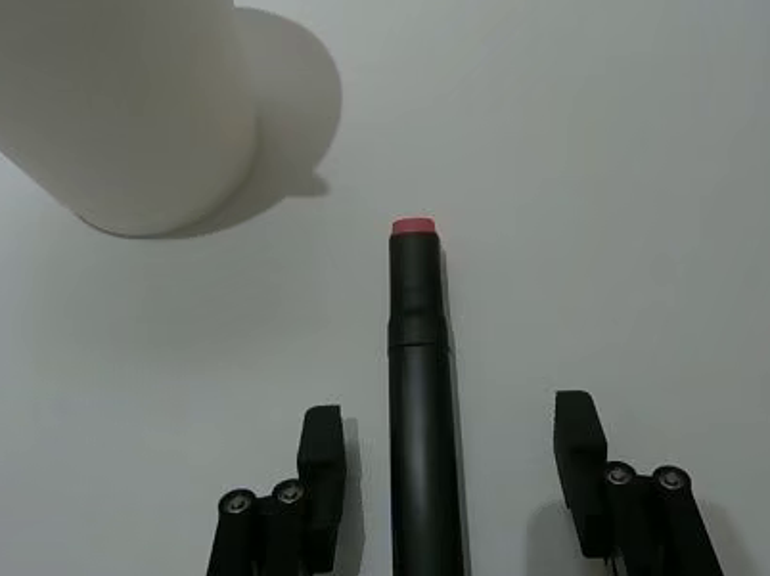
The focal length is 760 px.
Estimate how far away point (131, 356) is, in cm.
20.9
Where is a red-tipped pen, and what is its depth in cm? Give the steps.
Position in the image: (418, 381)
Edges: (389, 404), (456, 402)
Size in the image = √((456 − 389)² + (404 − 402)²) = 67 px
Real size ≈ 1.7 cm
Depth = focal length × real size ÷ size in the image = 760 × 1.7 ÷ 67 = 19.3 cm
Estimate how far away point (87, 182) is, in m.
0.187
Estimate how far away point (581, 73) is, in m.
0.246
